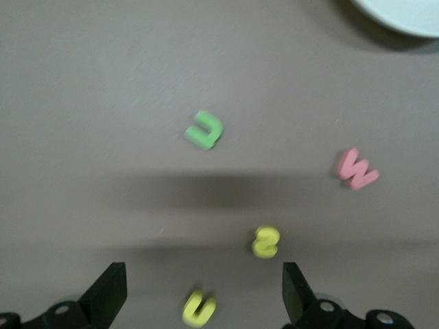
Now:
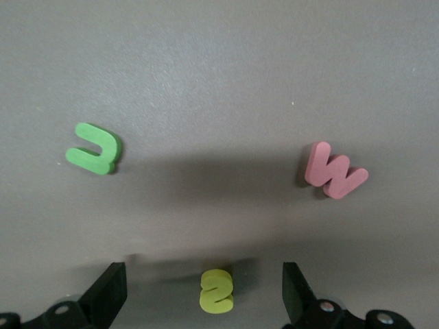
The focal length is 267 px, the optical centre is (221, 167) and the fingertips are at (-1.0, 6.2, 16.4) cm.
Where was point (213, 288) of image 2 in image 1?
[265, 238]
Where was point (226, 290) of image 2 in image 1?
[274, 241]
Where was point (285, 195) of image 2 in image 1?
[320, 183]
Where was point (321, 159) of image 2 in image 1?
[350, 160]
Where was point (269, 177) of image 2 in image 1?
[313, 168]
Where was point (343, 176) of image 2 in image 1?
[363, 174]
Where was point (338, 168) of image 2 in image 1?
[360, 168]
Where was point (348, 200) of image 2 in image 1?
[363, 191]
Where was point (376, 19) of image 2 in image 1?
[397, 75]
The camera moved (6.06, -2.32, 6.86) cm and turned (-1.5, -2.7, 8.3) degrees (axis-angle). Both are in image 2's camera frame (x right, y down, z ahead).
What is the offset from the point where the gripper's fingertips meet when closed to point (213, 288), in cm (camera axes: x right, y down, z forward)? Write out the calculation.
Same point in image 1: (265, 238)
Lens distortion: small
Without the rotation = (265, 238) rotated by (1.5, 2.7, -8.3) degrees = (287, 223)
Disparity in x = 287 - 213 = 74 px
Pixels from centre = 287 - 221 = 66 px
Depth = (focal length × move right - pixels from centre × move ahead) / disparity = (267 × 6.06 - 66 × 6.86) / 74 = (1618.02 - 452.76) / 74 = 1165.26 / 74 = 15.7 cm
Right of the camera = (x - centre x) × depth / focal length = (213 - 221) × 15.7 / 267 = -0.5 cm
Down from the camera = (y - centre y) × depth / focal length = (288 - 167) × 15.7 / 267 = 7.1 cm
Offset = (right, down, depth) - fingertips = (-0.5, 7.1, 15.7) - (-1.0, 6.2, 16.4) = (0.5, 0.9, -0.7) cm
Between the fingers? yes
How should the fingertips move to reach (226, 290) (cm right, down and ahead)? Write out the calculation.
Same point in image 1: (274, 241)
Lens distortion: small
Without the rotation = (274, 241) rotated by (1.5, 2.7, -8.3) degrees = (297, 225)
Disparity in x = 297 - 226 = 71 px
Pixels from centre = 297 - 221 = 76 px
Depth = (focal length × move right - pixels from centre × move ahead) / disparity = (267 × 6.06 - 76 × 6.86) / 71 = (1618.02 - 521.36) / 71 = 1096.66 / 71 = 15.4 cm
Right of the camera = (x - centre x) × depth / focal length = (226 - 221) × 15.4 / 267 = 0.3 cm
Down from the camera = (y - centre y) × depth / focal length = (290 - 167) × 15.4 / 267 = 7.1 cm
Offset = (right, down, depth) - fingertips = (0.3, 7.1, 15.4) - (-1.0, 6.2, 16.4) = (1.3, 0.9, -1.0) cm
Between the fingers? yes
